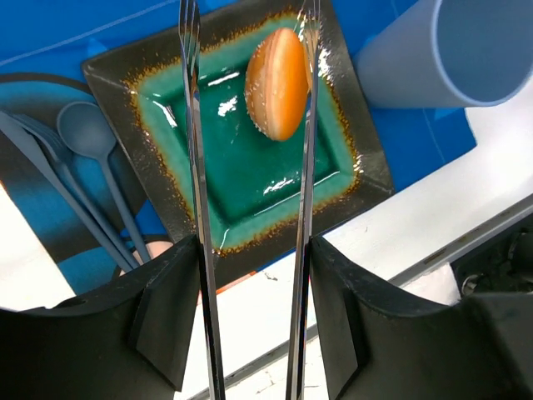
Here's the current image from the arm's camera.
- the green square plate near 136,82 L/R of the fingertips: left
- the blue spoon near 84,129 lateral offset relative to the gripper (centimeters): 13.6 to the left
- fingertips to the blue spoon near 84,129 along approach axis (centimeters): 12.1
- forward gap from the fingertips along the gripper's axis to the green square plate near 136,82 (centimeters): 14.6
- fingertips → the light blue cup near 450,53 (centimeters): 23.3
